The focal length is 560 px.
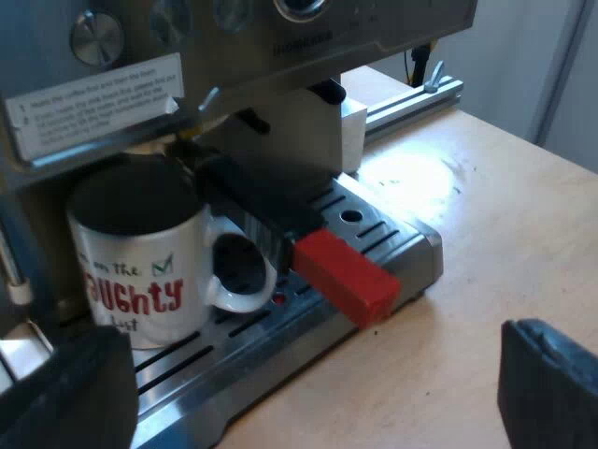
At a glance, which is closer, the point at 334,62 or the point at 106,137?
the point at 106,137

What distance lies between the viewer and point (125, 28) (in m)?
0.21

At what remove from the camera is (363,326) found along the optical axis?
22.6cm

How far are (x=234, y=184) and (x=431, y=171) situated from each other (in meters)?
0.43

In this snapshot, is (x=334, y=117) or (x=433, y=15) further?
(x=334, y=117)

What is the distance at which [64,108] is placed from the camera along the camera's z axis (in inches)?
8.33

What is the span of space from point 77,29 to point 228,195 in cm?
9.6

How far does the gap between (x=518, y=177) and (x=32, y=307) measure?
20.52 inches

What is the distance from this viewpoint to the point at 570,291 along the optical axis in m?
0.51

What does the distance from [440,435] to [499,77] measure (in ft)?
4.16

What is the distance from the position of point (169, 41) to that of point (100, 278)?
156mm

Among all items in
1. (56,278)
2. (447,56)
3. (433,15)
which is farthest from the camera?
(447,56)

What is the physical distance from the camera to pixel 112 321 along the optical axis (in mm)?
351

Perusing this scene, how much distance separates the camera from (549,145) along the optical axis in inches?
57.33

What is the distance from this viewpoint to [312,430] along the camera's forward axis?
0.39 m

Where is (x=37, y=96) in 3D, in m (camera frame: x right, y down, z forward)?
(-0.095, -0.050, 0.202)

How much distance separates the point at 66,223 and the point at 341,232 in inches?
8.30

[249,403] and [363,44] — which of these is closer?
[363,44]

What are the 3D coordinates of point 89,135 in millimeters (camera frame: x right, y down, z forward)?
(-85, -41, 224)

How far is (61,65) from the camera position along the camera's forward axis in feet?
0.67

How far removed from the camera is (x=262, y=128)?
0.35 m

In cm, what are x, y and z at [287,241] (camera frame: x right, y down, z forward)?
(-0.8, 0.1, 24.4)

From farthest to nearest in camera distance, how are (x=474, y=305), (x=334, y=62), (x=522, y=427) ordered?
1. (x=474, y=305)
2. (x=334, y=62)
3. (x=522, y=427)
